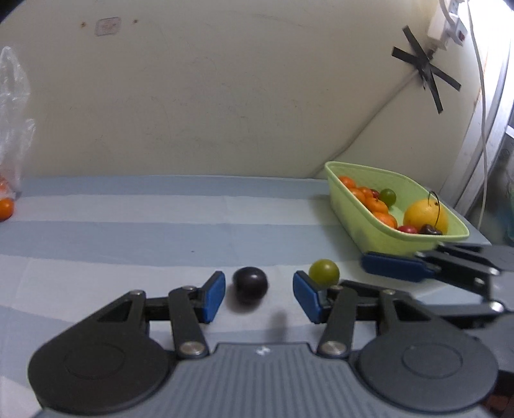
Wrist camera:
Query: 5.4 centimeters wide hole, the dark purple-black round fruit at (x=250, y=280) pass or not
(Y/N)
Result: Y.
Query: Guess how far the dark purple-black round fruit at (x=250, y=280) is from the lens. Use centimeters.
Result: 15.8 centimeters.
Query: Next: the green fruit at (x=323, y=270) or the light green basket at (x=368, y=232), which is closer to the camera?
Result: The green fruit.
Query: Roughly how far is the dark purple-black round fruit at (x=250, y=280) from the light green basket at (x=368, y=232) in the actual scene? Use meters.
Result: 0.124 meters.
